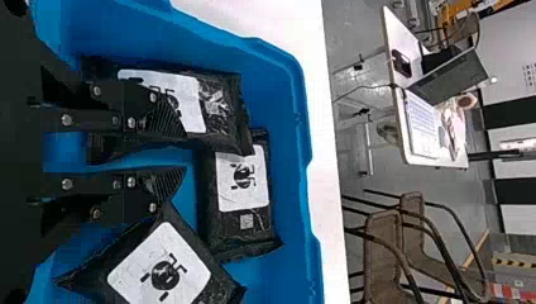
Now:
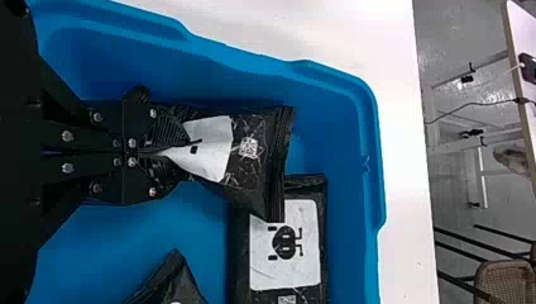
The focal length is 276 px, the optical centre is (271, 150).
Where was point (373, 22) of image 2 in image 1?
[294, 11]
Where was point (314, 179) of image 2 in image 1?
[259, 131]
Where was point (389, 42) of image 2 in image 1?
[306, 29]
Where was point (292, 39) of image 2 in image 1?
[234, 20]
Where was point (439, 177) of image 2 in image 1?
[339, 152]
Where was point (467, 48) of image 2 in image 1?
[356, 42]
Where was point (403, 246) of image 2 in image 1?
[321, 189]
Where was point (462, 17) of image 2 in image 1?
[352, 14]
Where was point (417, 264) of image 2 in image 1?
[330, 202]
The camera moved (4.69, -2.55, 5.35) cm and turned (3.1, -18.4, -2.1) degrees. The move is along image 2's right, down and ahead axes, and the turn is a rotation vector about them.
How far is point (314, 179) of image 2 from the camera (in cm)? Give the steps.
Match in image 1: (259, 131)
Lens distortion: small
Without the rotation = (259, 131) rotated by (-3.1, 18.4, 2.1) degrees = (350, 147)
Shift in x = 350 - 314 = 36 px
Pixels from centre = 350 - 271 = 79 px
Depth = (focal length * move right - pixels from centre * move ahead) / shift = (276 * 4.69 - 79 * 5.35) / 36 = (1294.44 - 422.65) / 36 = 871.79 / 36 = 24.2 cm
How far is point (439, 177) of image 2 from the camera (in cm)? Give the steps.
Match in image 1: (339, 152)
Lens distortion: small
Without the rotation = (339, 152) rotated by (-3.1, 18.4, 2.1) degrees = (445, 173)
Shift in x = 445 - 439 = 6 px, too small to triangulate
Depth by eye ≈ 161.6 cm
